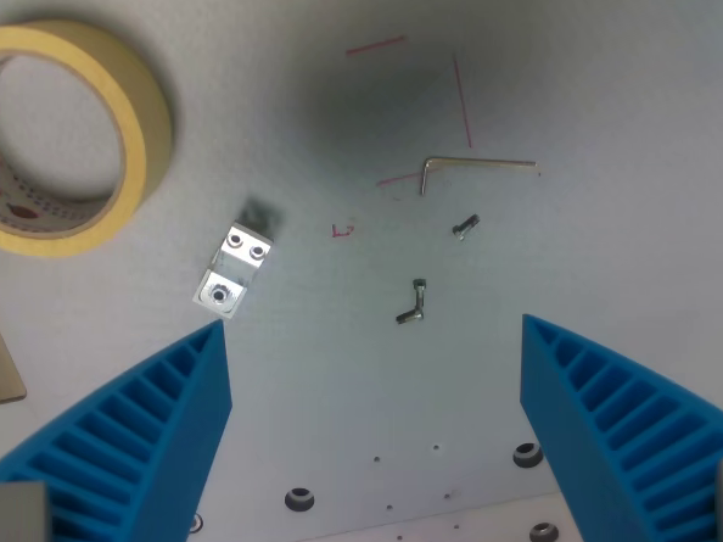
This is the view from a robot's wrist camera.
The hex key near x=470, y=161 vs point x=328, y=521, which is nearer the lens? The hex key near x=470, y=161.
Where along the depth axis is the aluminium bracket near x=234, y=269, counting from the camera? 362 millimeters.
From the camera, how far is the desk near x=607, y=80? 355 millimeters.
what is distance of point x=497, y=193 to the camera 376 millimeters.
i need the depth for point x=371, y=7 341 millimeters.
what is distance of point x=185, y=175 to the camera 371 millimeters.
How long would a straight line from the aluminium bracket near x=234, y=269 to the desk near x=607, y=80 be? 202 millimeters.
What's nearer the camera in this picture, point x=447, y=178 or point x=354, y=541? Point x=447, y=178.
